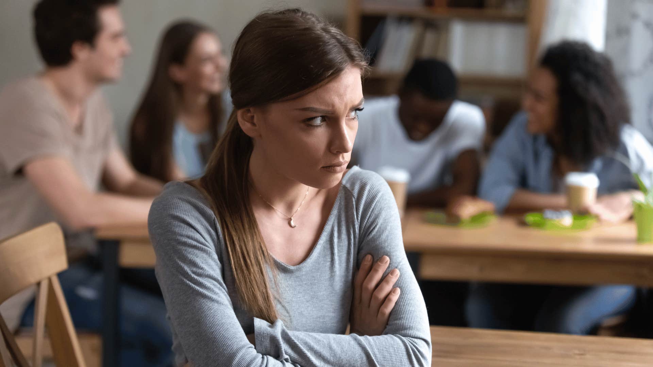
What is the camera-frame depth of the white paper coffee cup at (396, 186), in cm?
210.7
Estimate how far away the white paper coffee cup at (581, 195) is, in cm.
205.9
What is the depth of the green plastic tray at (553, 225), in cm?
200.2
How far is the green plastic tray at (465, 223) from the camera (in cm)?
205.7
